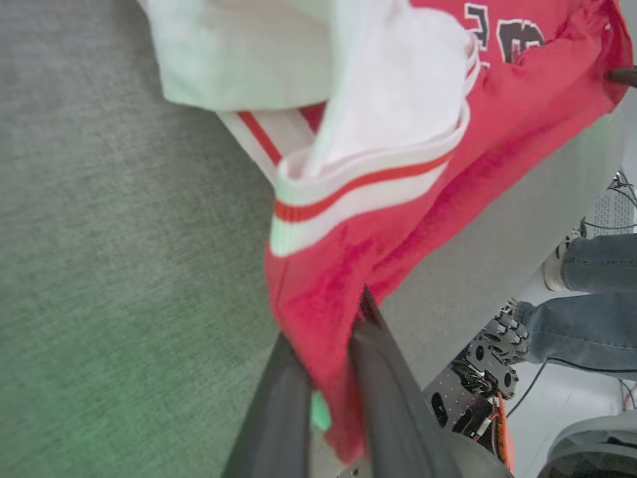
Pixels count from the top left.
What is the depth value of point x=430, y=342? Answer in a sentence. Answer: Measured from the camera, point x=430, y=342 is 0.171 meters away.
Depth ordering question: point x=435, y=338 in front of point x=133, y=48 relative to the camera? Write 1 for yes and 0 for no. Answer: 0
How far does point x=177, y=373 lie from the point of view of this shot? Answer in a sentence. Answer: The camera is separated from point x=177, y=373 by 0.107 meters.
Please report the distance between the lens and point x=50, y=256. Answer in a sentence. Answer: Relative to the camera, point x=50, y=256 sits at a depth of 0.091 meters.
